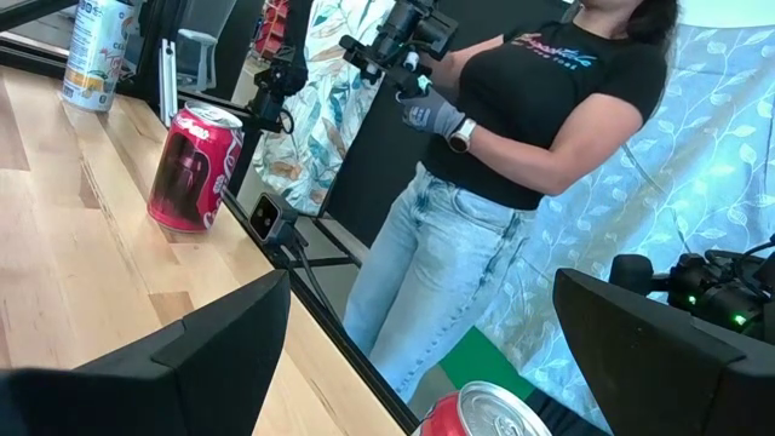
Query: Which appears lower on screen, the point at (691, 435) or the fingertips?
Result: the point at (691, 435)
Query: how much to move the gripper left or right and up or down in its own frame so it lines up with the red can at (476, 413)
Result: right 3.2 centimetres; down 9.9 centimetres
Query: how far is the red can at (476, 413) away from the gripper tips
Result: 11.6 centimetres
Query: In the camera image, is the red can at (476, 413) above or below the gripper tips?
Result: below
